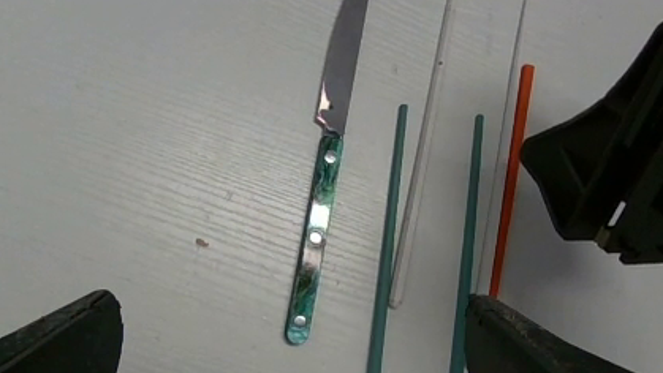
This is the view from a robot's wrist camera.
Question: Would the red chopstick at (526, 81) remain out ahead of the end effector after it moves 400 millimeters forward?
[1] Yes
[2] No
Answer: 2

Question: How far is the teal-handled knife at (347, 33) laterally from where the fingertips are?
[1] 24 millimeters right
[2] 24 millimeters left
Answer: 1

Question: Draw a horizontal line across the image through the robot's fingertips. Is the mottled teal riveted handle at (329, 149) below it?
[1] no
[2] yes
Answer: 1

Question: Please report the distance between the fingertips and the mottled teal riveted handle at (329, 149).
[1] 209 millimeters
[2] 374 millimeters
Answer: 1

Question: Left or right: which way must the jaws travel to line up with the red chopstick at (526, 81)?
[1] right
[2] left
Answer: 1

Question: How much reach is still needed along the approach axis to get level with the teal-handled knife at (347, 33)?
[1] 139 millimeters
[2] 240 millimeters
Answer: 2

